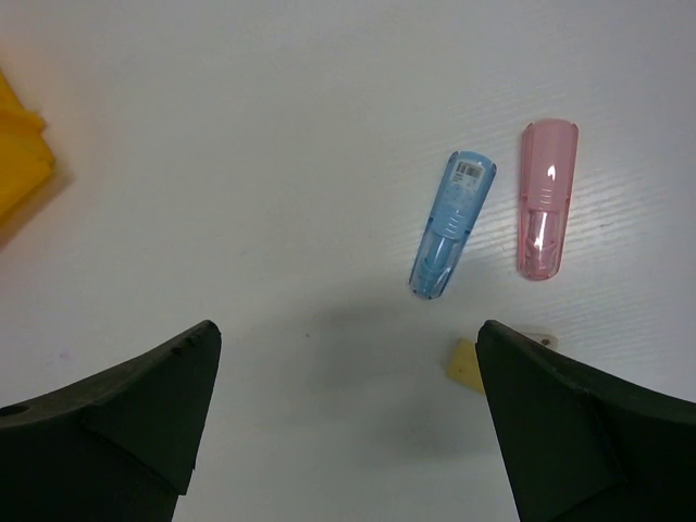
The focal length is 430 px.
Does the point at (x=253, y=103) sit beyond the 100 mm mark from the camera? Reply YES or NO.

YES

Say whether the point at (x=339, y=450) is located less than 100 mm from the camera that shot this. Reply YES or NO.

NO

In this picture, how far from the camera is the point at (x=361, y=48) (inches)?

10.1 in

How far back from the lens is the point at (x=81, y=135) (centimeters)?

31.4 cm

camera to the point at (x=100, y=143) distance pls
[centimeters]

30.9 cm

